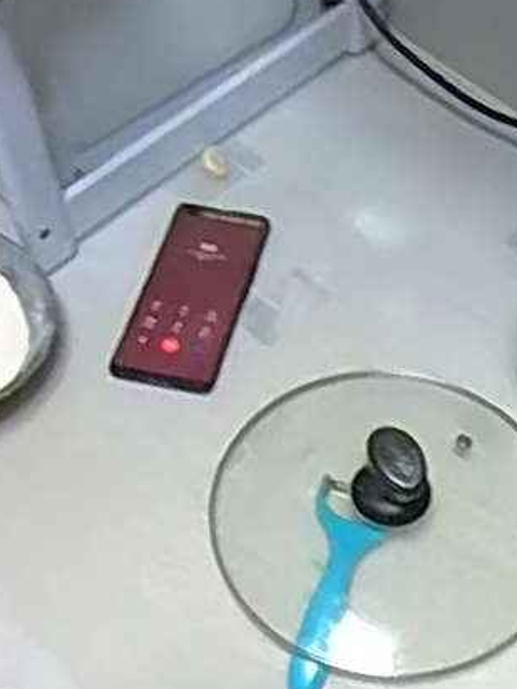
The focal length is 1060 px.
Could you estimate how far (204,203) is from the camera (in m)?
0.842

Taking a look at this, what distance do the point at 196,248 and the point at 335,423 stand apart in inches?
7.16

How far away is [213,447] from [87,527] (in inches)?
3.86

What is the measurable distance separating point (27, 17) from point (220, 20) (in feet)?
0.655

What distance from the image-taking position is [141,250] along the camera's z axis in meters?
0.815

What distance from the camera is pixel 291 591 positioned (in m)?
0.635

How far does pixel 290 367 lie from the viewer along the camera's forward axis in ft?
2.475

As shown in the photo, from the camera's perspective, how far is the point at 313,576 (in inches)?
25.20

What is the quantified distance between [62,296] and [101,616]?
0.816 ft

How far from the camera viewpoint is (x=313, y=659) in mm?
612

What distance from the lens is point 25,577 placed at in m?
0.666

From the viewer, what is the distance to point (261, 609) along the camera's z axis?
62.9 cm

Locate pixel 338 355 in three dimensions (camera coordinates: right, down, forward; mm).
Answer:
(58, 9, 761)

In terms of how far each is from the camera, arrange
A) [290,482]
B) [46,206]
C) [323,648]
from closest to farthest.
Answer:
[323,648] < [290,482] < [46,206]

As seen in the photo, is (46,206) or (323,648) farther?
(46,206)

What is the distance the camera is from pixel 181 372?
2.465 ft

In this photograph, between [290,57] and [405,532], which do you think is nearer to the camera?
[405,532]

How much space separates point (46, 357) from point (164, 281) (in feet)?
0.361

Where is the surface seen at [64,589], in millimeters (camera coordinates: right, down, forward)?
(-122, 154, 657)

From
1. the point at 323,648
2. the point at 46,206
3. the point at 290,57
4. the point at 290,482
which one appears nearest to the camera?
the point at 323,648

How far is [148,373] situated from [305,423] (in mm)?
119

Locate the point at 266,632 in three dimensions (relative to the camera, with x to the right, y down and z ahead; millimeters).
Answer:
(5, 174, 622)

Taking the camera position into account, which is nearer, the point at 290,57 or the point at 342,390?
the point at 342,390
